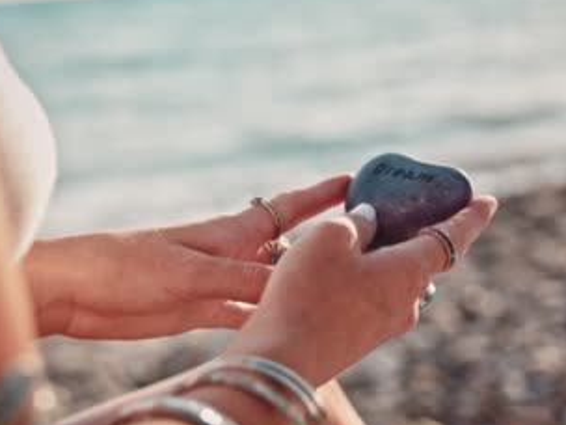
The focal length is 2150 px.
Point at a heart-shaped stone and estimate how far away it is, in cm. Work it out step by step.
Pixel: (408, 194)
Edges: (347, 198), (471, 191)
Size in the image = sqrt((471 - 347)**2 + (198 - 191)**2) = 124 px
Actual size ~ 5.5 cm
Depth = focal length * actual size / size in the image = 2150 * 5.5 / 124 = 95.4 cm
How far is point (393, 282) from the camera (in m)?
0.81
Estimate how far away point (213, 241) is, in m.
0.99
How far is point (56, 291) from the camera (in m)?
0.99
